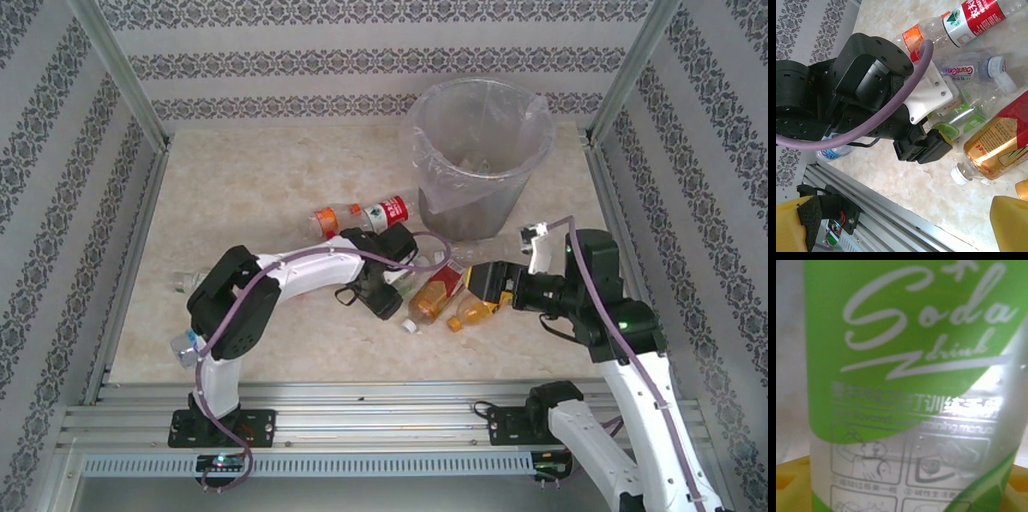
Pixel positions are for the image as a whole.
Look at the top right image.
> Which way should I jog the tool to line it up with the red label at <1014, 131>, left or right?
For the red label at <1014, 131>, it's right.
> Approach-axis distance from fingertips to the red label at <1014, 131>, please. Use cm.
15.0cm from the fingertips.
